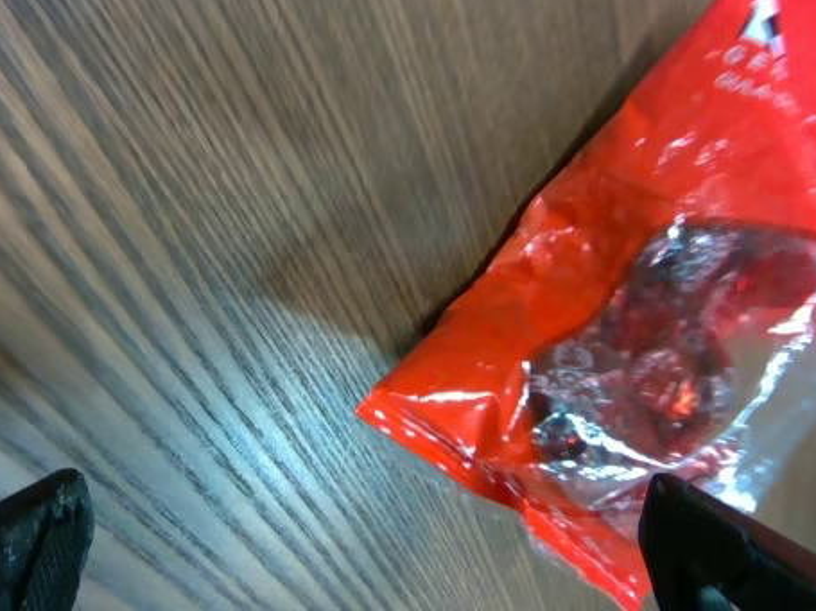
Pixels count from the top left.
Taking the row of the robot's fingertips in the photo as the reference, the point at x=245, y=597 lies below it.
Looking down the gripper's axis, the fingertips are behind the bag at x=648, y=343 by 4 cm.
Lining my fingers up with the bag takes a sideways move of 6 cm right.
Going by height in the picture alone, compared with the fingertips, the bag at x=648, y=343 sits higher.
